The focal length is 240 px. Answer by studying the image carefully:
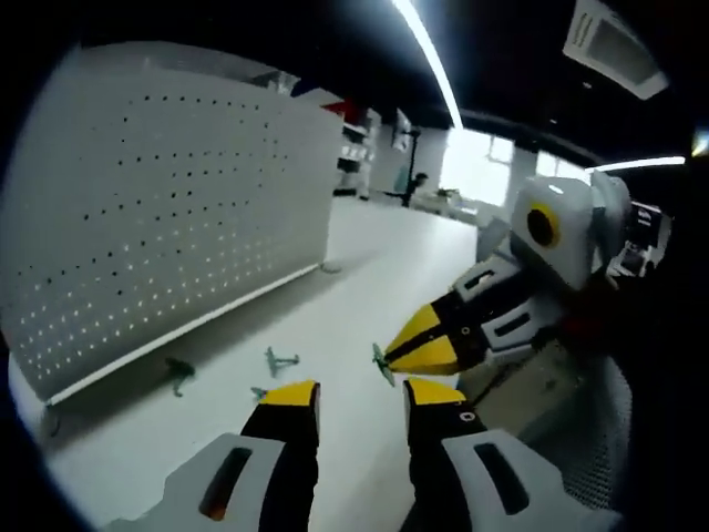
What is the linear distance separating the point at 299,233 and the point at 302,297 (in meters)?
0.138

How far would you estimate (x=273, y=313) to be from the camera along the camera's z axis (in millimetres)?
382

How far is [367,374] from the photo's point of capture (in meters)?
0.291

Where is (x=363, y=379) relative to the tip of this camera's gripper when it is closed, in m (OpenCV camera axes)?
(0.010, 0.089, 0.157)

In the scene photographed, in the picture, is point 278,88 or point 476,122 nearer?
point 278,88

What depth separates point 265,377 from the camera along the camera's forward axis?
0.257 m

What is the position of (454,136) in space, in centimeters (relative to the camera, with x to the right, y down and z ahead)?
(220.7, -305.6, 442.4)

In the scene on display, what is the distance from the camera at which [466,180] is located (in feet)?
15.014

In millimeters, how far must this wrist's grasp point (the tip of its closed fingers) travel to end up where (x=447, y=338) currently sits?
62

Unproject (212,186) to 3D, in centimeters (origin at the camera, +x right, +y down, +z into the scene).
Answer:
(-20.6, -11.9, 27.2)

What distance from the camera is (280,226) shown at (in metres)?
0.428

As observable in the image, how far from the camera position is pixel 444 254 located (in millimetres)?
840

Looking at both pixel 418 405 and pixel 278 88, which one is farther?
pixel 278 88

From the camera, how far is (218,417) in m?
0.186

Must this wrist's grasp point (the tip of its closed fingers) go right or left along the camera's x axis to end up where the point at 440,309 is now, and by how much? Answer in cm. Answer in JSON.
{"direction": "right", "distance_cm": 6.1}

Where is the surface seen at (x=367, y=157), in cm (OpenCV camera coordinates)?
(17.8, -216.3, 415.6)

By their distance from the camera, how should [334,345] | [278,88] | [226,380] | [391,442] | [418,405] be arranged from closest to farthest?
[418,405] → [391,442] → [226,380] → [334,345] → [278,88]

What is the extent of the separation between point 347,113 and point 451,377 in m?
4.615

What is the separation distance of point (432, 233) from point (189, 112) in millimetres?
1135

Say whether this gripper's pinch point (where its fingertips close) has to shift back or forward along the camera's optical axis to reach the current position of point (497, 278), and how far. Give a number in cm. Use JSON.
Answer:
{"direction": "forward", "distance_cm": 2.7}

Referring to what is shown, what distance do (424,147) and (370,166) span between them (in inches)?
62.29

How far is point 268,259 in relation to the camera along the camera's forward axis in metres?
0.426

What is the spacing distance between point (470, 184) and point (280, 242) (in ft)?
17.205

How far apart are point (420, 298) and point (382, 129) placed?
17.015 feet

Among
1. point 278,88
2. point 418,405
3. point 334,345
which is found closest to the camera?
point 418,405

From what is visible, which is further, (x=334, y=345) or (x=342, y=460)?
(x=334, y=345)

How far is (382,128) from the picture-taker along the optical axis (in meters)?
4.542
